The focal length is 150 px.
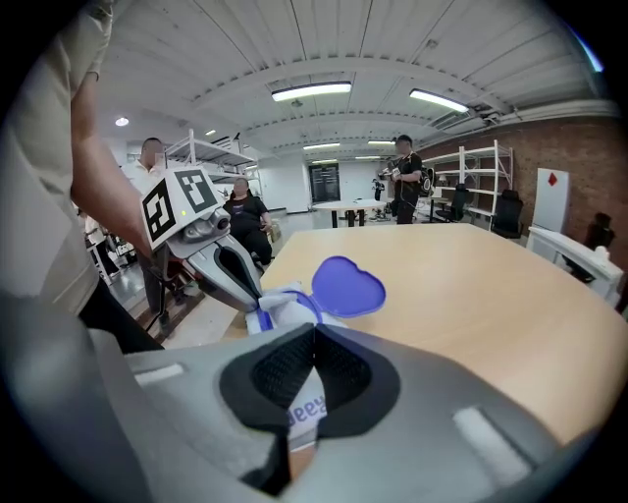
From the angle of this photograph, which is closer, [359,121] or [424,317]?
[424,317]

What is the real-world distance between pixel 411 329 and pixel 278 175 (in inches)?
250.48

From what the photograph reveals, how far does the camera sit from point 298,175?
5421 millimetres

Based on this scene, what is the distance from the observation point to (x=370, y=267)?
37.0cm

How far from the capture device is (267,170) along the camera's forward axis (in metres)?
5.440

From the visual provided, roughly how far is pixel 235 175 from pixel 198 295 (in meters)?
2.252

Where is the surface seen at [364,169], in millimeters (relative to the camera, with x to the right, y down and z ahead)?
(1918, -3177, 5169)

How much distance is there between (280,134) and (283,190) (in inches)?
83.00

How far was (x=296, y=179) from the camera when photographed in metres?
5.473

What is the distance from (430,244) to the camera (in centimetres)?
45.5

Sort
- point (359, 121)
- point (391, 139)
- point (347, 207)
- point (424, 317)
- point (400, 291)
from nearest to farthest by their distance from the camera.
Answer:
point (424, 317) → point (400, 291) → point (347, 207) → point (359, 121) → point (391, 139)

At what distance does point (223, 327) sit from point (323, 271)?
1.517 metres

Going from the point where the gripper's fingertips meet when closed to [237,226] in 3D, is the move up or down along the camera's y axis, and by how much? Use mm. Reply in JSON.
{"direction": "up", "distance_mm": 384}

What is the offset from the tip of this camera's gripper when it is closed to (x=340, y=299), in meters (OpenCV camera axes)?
(0.042, 0.013, 0.090)

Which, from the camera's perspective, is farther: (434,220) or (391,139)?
(391,139)

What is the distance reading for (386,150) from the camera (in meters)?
4.950

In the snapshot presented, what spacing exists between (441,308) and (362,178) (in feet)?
19.954

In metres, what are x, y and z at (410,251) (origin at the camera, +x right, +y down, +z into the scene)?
(0.303, 0.003, 0.422)

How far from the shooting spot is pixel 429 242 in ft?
1.552

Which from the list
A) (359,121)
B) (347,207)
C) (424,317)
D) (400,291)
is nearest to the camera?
(424,317)

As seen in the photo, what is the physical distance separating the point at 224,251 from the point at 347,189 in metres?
5.944

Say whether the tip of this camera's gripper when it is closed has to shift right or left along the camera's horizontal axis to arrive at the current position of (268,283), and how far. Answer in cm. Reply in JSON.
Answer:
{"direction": "left", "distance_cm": 11.3}

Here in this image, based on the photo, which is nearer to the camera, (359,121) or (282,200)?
(359,121)

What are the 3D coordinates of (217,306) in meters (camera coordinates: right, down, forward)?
(-1.149, 0.646, 1.486)

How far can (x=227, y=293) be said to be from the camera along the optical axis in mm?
160

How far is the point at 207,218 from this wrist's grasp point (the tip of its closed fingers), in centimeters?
17.0

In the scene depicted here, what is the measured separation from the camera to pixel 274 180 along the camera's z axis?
5.534 metres
